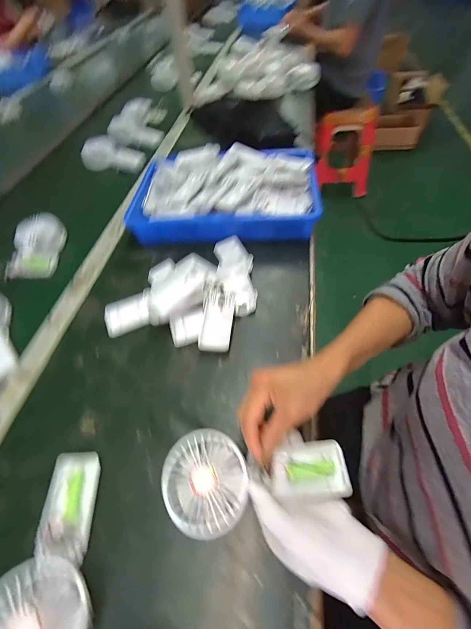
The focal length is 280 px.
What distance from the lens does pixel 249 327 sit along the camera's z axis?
0.453 metres

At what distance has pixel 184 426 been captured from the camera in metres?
0.362

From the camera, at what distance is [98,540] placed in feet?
0.958

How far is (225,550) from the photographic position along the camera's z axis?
291 mm

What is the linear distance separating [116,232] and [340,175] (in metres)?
1.677

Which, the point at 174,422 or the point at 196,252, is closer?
the point at 174,422

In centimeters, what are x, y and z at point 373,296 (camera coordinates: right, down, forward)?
(17.8, -2.3, 36.7)

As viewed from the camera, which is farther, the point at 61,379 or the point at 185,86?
the point at 185,86

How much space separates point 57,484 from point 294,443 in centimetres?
26.8

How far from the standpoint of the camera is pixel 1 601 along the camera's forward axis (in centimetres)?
23.9

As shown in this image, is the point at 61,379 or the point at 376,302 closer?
the point at 376,302

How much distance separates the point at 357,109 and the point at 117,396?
2.046 m

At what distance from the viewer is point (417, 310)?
0.348 meters

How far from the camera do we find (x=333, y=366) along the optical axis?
1.037 ft

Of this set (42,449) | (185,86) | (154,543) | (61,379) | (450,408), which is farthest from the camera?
(185,86)

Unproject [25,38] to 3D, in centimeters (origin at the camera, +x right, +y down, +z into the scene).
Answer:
(-125.4, -163.9, 169.8)

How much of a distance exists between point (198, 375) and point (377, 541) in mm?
262

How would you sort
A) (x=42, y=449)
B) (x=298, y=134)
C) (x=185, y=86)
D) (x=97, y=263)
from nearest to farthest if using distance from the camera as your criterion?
(x=42, y=449), (x=97, y=263), (x=298, y=134), (x=185, y=86)

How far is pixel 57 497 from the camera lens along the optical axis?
0.310 m

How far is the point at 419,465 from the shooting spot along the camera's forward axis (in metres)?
0.266

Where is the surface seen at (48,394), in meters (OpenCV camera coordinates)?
(-0.262, 0.112, 0.400)

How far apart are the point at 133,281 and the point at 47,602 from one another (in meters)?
0.406

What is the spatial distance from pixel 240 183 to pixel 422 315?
397 mm
